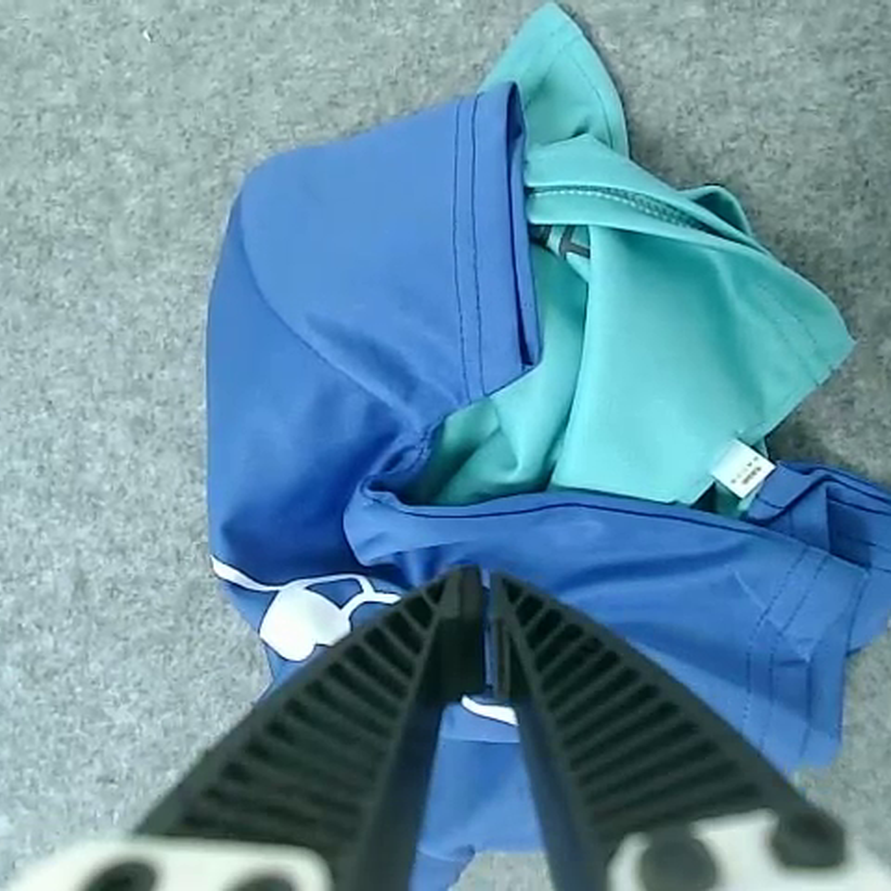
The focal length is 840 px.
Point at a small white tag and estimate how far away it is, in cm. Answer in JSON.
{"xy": [743, 468], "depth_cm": 25.0}
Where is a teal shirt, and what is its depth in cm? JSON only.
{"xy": [685, 342], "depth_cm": 24.4}
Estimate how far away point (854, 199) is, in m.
0.28
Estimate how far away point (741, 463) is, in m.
0.25
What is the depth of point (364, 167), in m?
0.24
